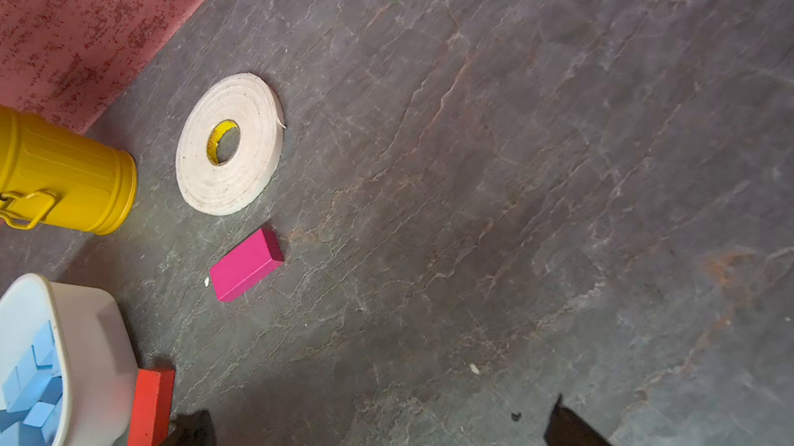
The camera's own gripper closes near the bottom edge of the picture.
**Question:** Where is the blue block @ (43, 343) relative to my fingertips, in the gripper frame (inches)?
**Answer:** left 12.8 in, down 5.8 in, forward 7.5 in

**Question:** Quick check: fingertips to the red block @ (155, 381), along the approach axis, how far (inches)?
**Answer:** 5.6 in

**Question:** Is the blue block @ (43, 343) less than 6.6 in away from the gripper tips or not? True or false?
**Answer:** false

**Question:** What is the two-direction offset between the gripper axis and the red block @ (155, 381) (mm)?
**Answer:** left 185 mm, down 140 mm

